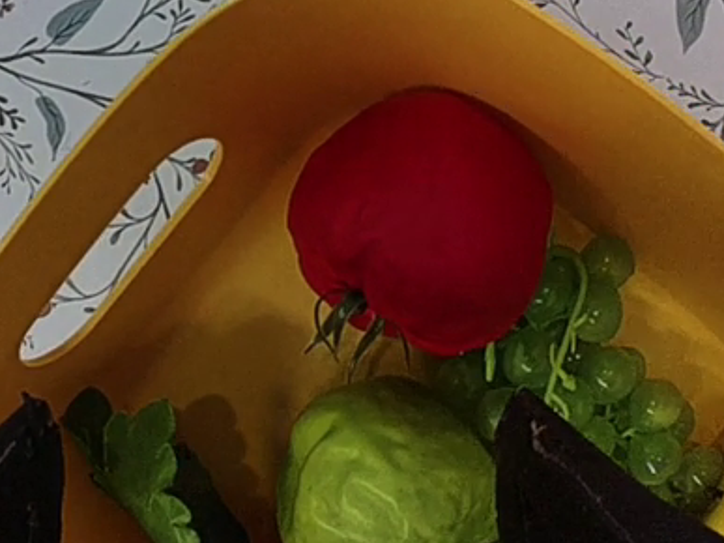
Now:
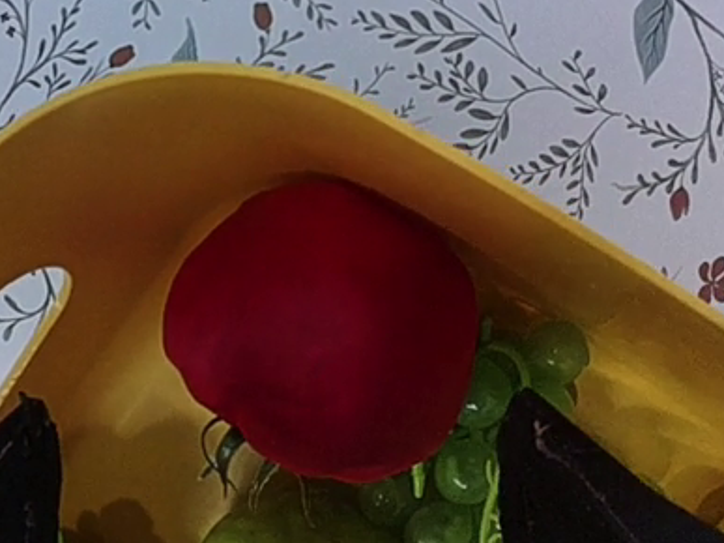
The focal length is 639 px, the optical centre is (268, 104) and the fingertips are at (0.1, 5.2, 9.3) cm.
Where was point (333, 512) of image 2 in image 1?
[413, 392]
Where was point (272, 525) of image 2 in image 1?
[365, 397]
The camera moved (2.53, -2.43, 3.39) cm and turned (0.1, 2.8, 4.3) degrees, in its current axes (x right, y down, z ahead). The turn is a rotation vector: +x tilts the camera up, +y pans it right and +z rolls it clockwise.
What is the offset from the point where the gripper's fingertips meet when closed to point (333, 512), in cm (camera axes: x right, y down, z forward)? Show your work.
In image 1: (413, 392)
Lens distortion: too large to triangulate
Depth ≈ 14.7 cm
Right of the camera ≈ 1.8 cm
Down from the camera ≈ 10.9 cm
Offset = (right, down, depth) − fingertips = (1.8, 10.9, 14.7) − (0.1, 5.2, 9.3) = (1.7, 5.7, 5.4) cm
Is that point where the fingertips would close? no
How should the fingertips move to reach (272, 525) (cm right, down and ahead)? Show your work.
In image 1: (365, 397)
Lens distortion: too large to triangulate
Depth ≈ 13.9 cm
Right of the camera ≈ 0.1 cm
Down from the camera ≈ 10.7 cm
Offset = (right, down, depth) − fingertips = (0.1, 10.7, 13.9) − (0.1, 5.2, 9.3) = (0.0, 5.5, 4.6) cm
Is that point where the fingertips would close? no
